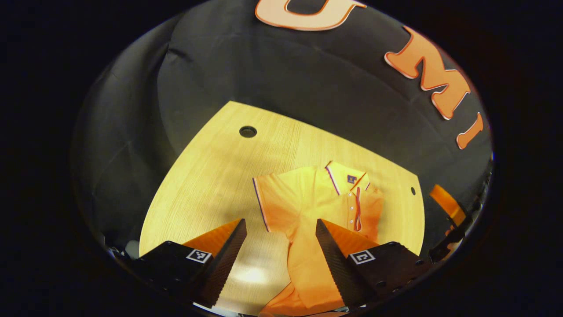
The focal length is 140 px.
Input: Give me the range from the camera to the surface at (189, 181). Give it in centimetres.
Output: The estimated depth of the surface at (189, 181) from the camera is 29.0 centimetres.
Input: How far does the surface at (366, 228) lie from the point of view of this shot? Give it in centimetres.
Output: The distance from the camera to the surface at (366, 228) is 31.5 centimetres.
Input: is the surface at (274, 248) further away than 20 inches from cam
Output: no
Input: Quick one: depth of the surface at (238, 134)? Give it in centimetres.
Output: The surface at (238, 134) lies at roughly 42.7 centimetres from the camera.
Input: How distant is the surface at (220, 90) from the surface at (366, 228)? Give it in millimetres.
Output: The real-world distance between the surface at (366, 228) and the surface at (220, 90) is approximately 749 millimetres.
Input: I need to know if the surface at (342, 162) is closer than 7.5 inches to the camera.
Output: no
